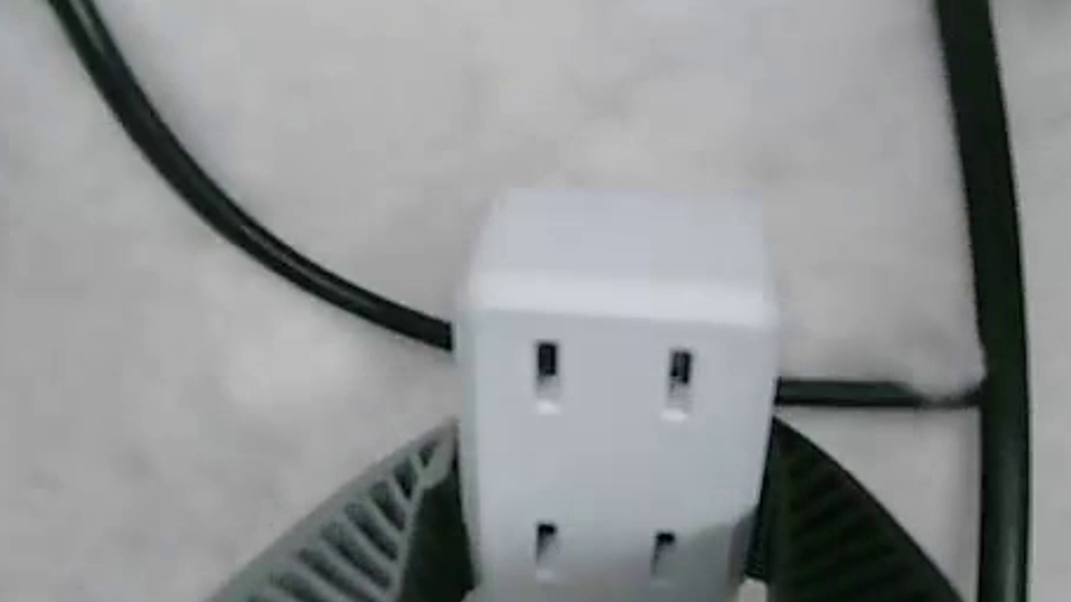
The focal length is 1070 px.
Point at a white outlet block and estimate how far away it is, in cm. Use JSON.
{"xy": [620, 379], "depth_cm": 9.7}
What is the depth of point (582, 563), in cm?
10.7
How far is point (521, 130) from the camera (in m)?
0.112
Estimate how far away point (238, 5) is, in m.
0.108
